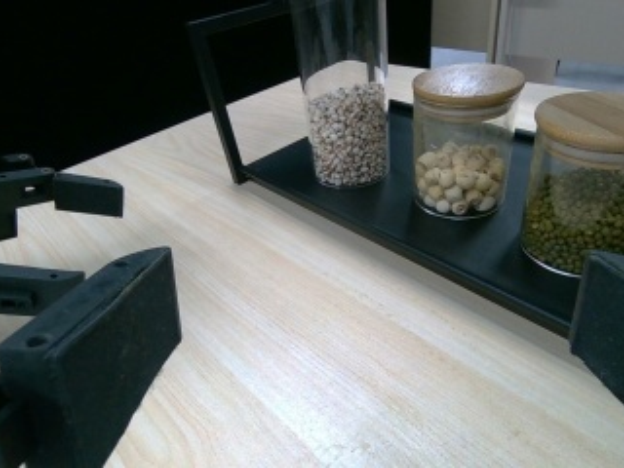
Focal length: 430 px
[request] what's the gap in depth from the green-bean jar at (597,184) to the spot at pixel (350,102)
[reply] about 11.4 cm
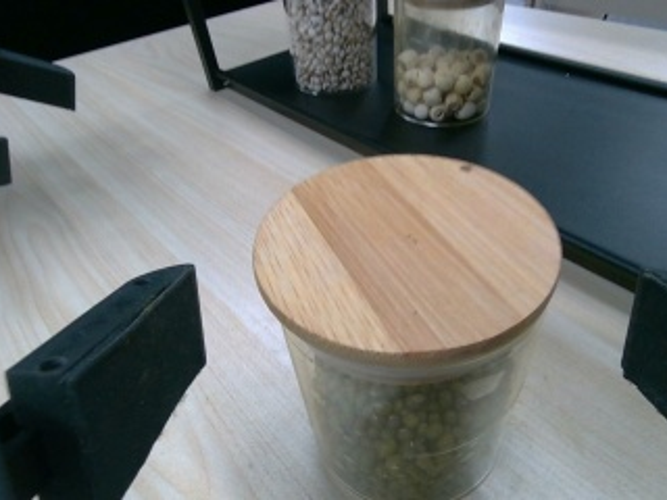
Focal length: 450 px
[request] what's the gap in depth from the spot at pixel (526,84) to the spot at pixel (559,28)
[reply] about 13.5 cm
